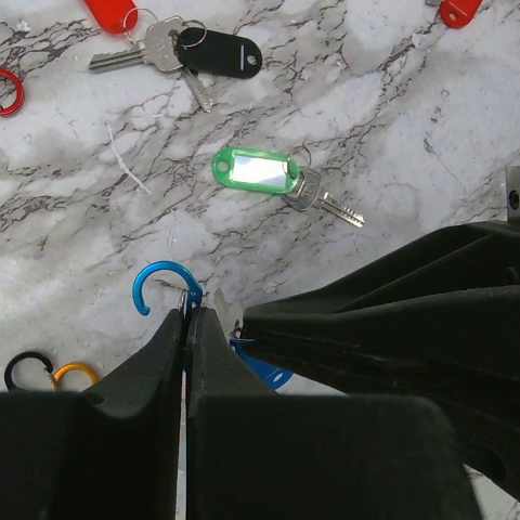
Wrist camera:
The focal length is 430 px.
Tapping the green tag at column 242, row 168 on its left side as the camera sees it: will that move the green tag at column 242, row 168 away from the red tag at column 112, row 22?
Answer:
yes
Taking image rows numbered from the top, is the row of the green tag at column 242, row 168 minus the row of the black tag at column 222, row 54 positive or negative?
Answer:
positive
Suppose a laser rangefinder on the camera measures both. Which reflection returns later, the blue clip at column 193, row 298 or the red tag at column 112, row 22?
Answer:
the red tag
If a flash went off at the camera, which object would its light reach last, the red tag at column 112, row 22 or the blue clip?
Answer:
the red tag
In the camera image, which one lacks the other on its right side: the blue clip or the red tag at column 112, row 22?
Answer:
the blue clip
